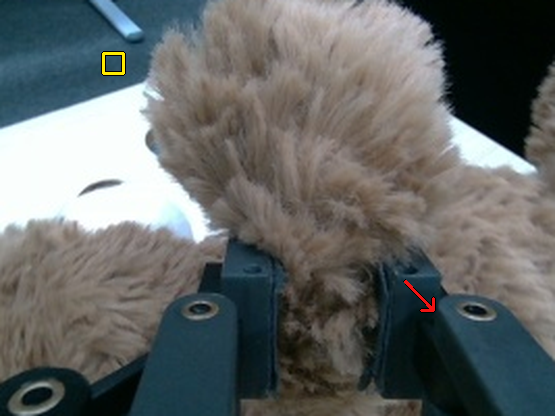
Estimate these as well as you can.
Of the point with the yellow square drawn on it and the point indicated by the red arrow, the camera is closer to the point indicated by the red arrow.
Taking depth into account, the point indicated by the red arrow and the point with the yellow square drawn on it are 167.9 cm apart.
